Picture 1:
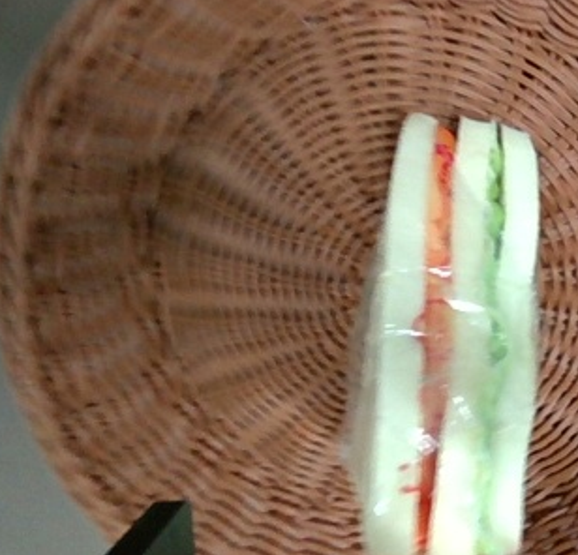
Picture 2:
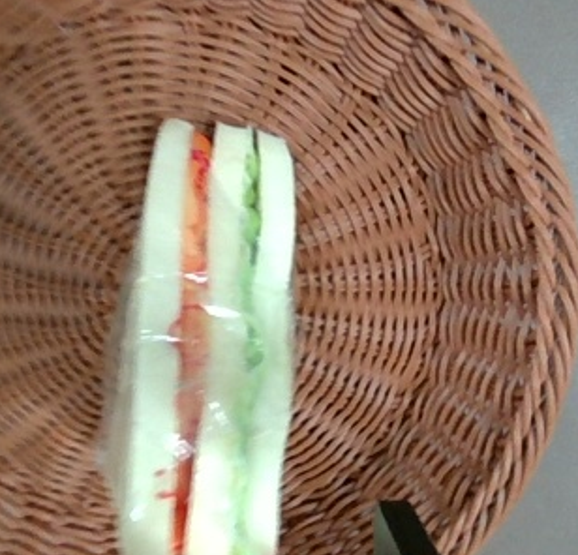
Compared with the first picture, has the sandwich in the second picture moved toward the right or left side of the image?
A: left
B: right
A

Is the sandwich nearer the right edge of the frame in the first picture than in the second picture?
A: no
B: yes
B

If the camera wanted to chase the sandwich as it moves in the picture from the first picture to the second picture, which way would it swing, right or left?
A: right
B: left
B

